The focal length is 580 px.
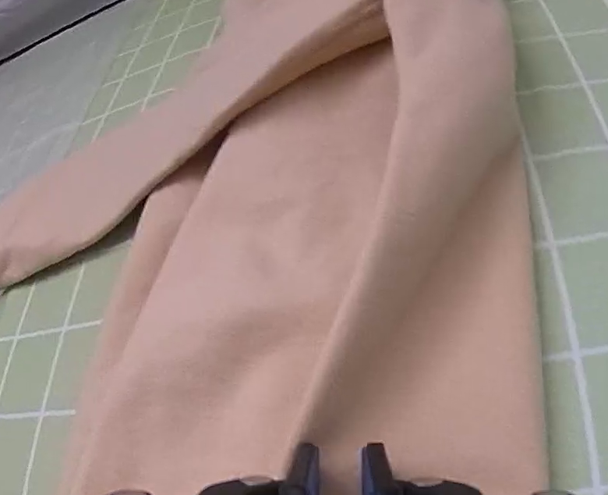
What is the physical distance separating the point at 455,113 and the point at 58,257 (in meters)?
0.219

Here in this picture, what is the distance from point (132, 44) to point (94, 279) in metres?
0.272

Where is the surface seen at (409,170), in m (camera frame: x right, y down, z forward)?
(0.033, -0.025, 0.180)

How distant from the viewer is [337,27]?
258 mm

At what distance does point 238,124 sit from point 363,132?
0.200ft

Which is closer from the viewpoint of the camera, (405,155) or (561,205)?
(405,155)

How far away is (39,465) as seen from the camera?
22.5 cm

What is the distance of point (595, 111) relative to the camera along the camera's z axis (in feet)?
0.770

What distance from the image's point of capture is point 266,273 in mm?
215

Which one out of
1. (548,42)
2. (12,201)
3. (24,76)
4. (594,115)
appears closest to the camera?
(594,115)

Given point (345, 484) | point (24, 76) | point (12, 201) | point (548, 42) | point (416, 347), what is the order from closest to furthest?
point (345, 484) → point (416, 347) → point (548, 42) → point (12, 201) → point (24, 76)

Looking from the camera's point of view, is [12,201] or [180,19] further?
[180,19]

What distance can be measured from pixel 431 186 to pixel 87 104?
337 mm

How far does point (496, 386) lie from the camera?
15.1cm

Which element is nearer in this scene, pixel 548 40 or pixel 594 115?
pixel 594 115

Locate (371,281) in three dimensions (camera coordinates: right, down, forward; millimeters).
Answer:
(19, 10, 163)

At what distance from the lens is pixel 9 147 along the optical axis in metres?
0.447

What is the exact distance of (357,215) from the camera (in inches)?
8.98

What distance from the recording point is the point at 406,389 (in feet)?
0.515

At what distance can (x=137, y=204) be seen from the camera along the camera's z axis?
0.310m

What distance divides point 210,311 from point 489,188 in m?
0.113

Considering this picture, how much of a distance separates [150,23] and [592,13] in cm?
37.3

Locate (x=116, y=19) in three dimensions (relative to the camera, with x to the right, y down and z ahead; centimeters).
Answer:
(-19.2, -23.4, 53.8)
